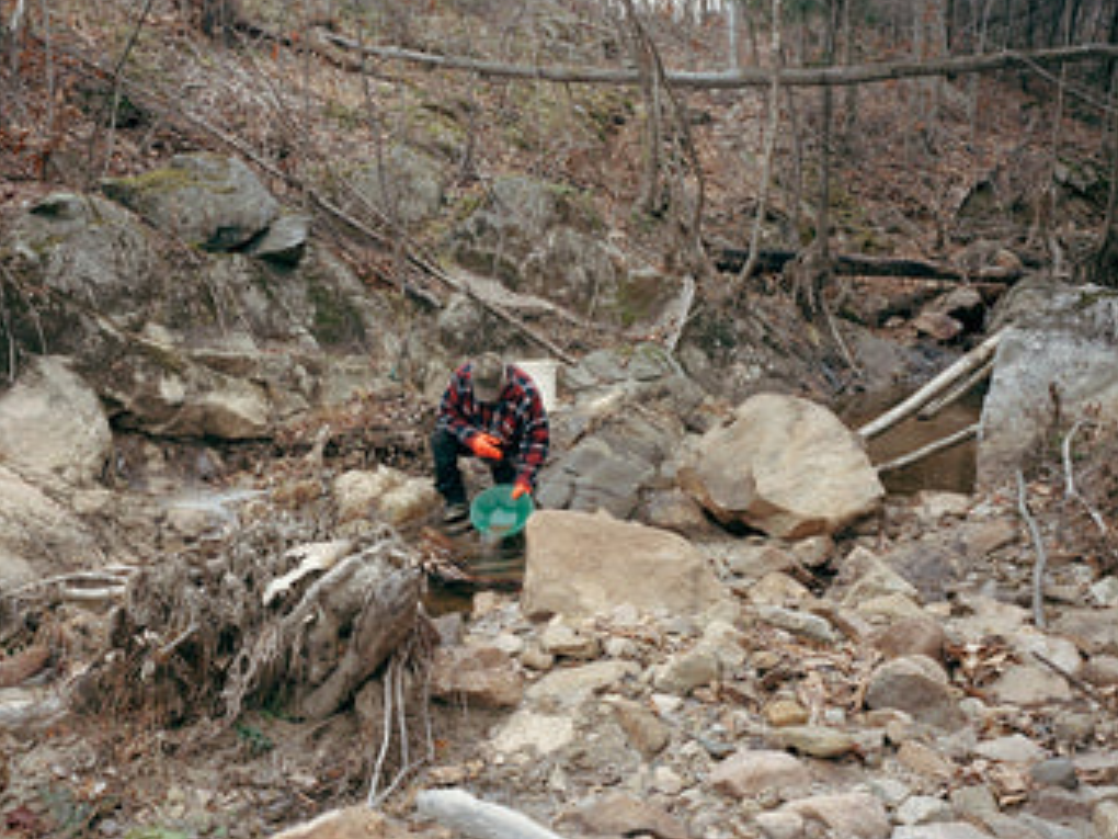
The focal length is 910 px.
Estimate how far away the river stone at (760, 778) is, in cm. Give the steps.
Edge pixels: (708, 776), (812, 776)
Actual span ~ 33.0 cm
Span in the image = 812 - 708 = 104 px
Depth = focal length * actual span / span in the image = 910 * 33.0 / 104 = 288.8 cm
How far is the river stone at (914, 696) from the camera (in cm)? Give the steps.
Edge pixels: (865, 692), (964, 717)
Actual span ~ 36.7 cm
Span in the image = sqrt((964 - 865)**2 + (717 - 692)**2) = 102 px
Depth = focal length * actual span / span in the image = 910 * 36.7 / 102 = 327.4 cm
